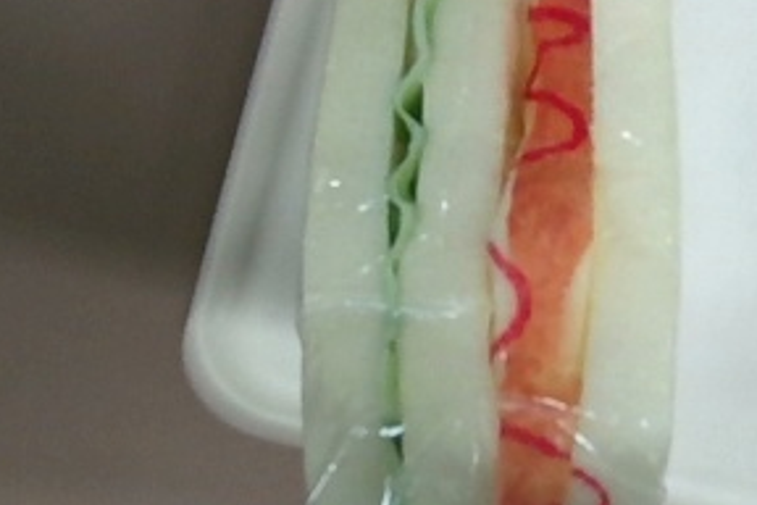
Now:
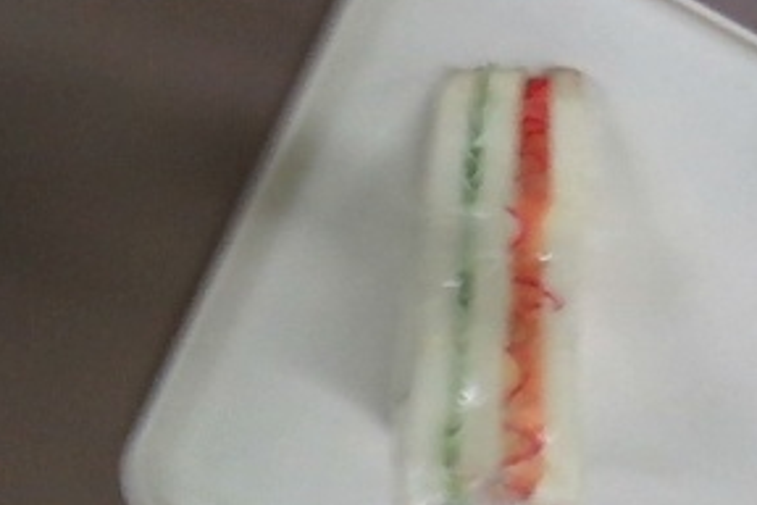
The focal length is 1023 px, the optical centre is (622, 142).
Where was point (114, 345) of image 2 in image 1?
[152, 215]
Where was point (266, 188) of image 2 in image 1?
[287, 18]
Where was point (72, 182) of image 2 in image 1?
[69, 38]
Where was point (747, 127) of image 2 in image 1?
out of view
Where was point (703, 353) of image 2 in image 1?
out of view
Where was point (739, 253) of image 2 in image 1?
out of view
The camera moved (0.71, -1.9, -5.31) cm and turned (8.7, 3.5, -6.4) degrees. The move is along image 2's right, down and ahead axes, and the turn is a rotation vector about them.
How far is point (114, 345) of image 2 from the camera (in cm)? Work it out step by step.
Match in image 1: (152, 215)
Lens distortion: small
With the camera's turn undone = (152, 215) rotated by (-8.7, -3.5, 6.4) degrees = (50, 319)
Disparity in x = 50 - 114 = -64 px
Pixels from centre = 50 - 622 = -572 px
Depth = (focal length * move right - pixels from centre * move ahead) / disparity = (1023 * 0.71 - (-572) * (-5.31)) / (-64) = (726.33 - 3037.32) / (-64) = -2310.99 / (-64) = 36.1 cm
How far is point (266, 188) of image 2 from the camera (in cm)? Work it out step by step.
Match in image 1: (287, 18)
Lens distortion: small
With the camera's turn undone = (287, 18) rotated by (-8.7, -3.5, 6.4) degrees = (228, 132)
Disparity in y = 132 - 188 = -56 px
Pixels from centre = 132 - 142 = -10 px
Depth = (focal length * move down - pixels from centre * move ahead) / disparity = (1023 * (-1.9) - (-10) * (-5.31)) / (-56) = (-1943.7 - 53.1) / (-56) = -1996.8 / (-56) = 35.7 cm
